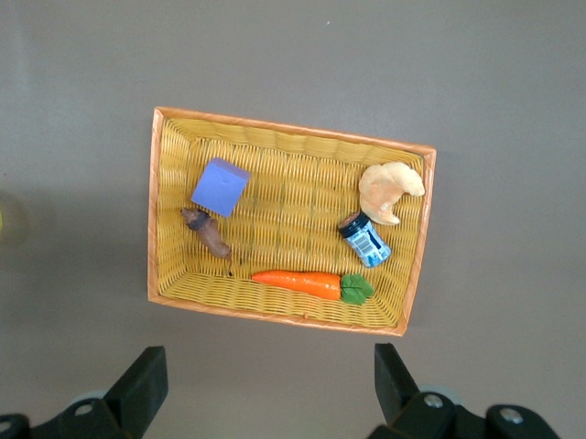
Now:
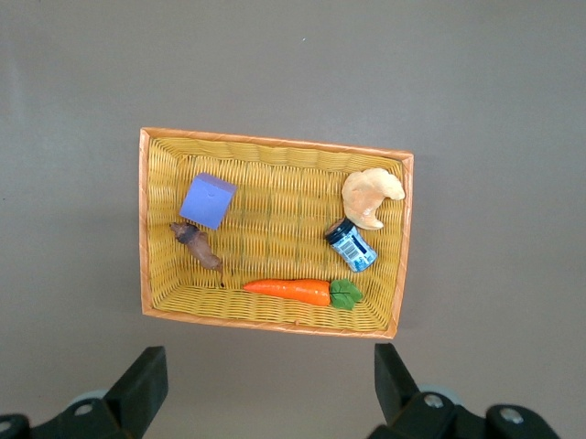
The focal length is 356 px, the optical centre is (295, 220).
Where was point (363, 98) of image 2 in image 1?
[385, 88]
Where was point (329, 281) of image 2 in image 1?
[339, 275]
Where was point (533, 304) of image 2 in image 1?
[542, 307]
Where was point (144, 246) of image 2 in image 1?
[152, 231]
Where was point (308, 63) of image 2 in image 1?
[331, 48]
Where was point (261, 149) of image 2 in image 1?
[279, 136]
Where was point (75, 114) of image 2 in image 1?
[83, 89]
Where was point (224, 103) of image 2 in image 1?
[241, 86]
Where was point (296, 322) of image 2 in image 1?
[305, 315]
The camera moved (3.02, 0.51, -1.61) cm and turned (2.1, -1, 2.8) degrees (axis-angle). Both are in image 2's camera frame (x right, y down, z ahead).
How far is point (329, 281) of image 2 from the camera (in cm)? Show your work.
Same point in image 1: (339, 275)
Lens distortion: small
Without the rotation = (339, 275) rotated by (-2.1, 1, -2.8) degrees = (349, 286)
Parallax in x = 349 - 329 = 20 px
Pixels from centre = 349 - 295 = 54 px
Depth = (focal length · move right - pixels from centre · move ahead) / parallax = (356 · 3.02 - 54 · (-1.61)) / 20 = (1075.12 - (-86.94)) / 20 = 1162.06 / 20 = 58.1 cm
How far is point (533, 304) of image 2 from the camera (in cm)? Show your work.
Same point in image 1: (542, 307)
Lens distortion: small
Without the rotation = (542, 307) rotated by (-2.1, 1, -2.8) degrees = (558, 309)
Parallax in x = 558 - 533 = 25 px
Pixels from centre = 558 - 295 = 263 px
Depth = (focal length · move right - pixels from centre · move ahead) / parallax = (356 · 3.02 - 263 · (-1.61)) / 25 = (1075.12 - (-423.43)) / 25 = 1498.55 / 25 = 59.9 cm
